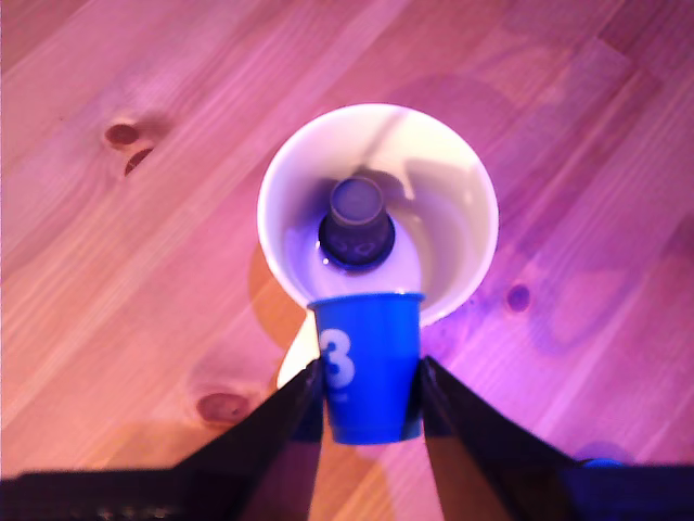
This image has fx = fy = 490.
**Question:** Please give distance of the point at (539, 384) from the dark capsule near (355, 223). Report lengths in mm. Just the number.
**Answer:** 116

**Question:** Next, the distance between the point at (60, 293) and the point at (547, 181). Report lengths in mm. Just the number.
**Answer:** 243

**Question:** Depth to the point at (25, 395), please. Report lengths in mm. Just the number.
**Answer:** 222

